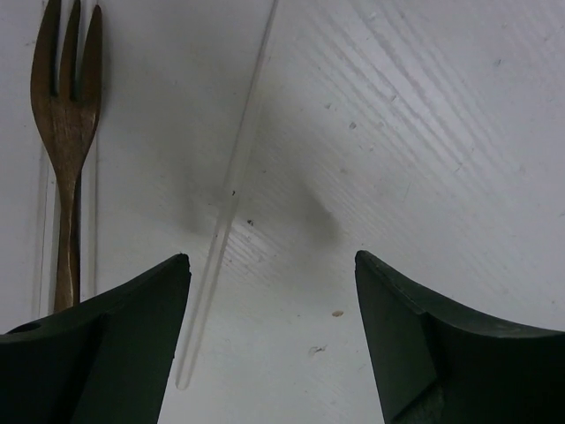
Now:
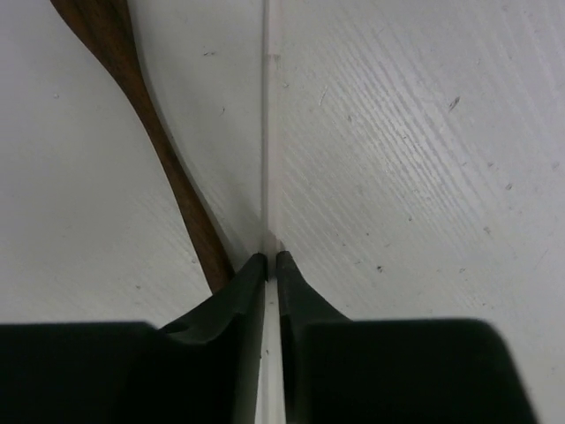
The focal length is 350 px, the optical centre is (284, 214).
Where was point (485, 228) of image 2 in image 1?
[340, 170]
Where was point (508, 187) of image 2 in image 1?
[352, 127]
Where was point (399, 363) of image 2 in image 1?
on the gripper
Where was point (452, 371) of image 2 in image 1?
on the gripper
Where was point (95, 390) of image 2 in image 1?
on the gripper
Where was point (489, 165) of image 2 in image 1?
[325, 108]
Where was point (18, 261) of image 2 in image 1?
out of view
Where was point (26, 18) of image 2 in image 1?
out of view
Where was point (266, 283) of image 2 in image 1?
on the gripper
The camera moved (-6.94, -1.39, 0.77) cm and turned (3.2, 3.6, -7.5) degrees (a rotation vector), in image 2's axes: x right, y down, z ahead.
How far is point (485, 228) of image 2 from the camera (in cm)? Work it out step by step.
In image 1: (340, 170)
Lens distortion: small
With the camera's turn undone = (340, 170) rotated by (-3.2, -3.6, 7.5) degrees = (321, 196)
Parallax in x = 321 - 485 = -164 px
Pixels from centre = 321 - 284 = 37 px
Depth = (focal length * move right - pixels from centre * move ahead) / parallax = (350 * (-6.94) - 37 * 0.77) / (-164) = (-2429 - 28.49) / (-164) = -2457.49 / (-164) = 15.0 cm
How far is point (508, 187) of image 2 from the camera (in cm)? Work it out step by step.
In image 1: (352, 127)
Lens distortion: small
With the camera's turn undone = (352, 127) rotated by (-3.2, -3.6, 7.5) degrees = (338, 156)
Parallax in x = 338 - 508 = -170 px
Pixels from centre = 338 - 284 = 54 px
Depth = (focal length * move right - pixels from centre * move ahead) / parallax = (350 * (-6.94) - 54 * 0.77) / (-170) = (-2429 - 41.58) / (-170) = -2470.58 / (-170) = 14.5 cm
